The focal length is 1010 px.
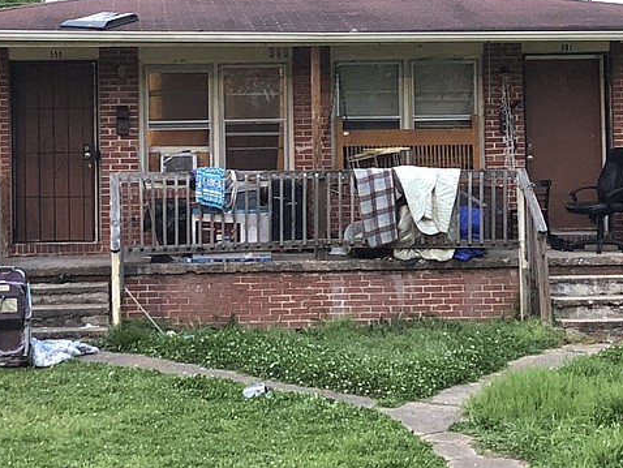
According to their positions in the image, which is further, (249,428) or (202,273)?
(202,273)

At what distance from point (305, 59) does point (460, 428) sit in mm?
5723

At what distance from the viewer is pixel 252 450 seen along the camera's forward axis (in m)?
5.71

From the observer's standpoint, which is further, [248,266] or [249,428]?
[248,266]

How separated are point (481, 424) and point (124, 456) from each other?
88.2 inches

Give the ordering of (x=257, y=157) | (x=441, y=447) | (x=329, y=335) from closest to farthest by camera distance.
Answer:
(x=441, y=447) → (x=329, y=335) → (x=257, y=157)

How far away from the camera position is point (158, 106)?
11127mm

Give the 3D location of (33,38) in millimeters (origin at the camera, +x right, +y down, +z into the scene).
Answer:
(-2707, -1901, 9593)

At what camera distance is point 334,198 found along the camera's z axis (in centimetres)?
1095

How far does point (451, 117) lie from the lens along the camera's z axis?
452 inches

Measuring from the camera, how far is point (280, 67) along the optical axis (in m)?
11.3

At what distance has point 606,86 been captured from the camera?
11.5m

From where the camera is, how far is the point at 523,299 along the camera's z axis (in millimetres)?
10029

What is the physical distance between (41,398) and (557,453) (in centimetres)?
353

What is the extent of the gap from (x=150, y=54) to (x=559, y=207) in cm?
492

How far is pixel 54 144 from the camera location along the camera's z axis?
36.0ft

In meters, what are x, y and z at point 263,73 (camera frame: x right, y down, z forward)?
(-0.53, -1.81, 11.30)

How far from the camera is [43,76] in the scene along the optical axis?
10.9m

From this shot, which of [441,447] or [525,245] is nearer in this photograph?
[441,447]

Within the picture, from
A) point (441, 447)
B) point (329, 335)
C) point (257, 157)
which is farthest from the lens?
point (257, 157)

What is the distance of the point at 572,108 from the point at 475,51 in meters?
1.31

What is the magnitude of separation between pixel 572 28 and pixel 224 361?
5.01 meters

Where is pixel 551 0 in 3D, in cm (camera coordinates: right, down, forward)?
(296, -288, 1258)
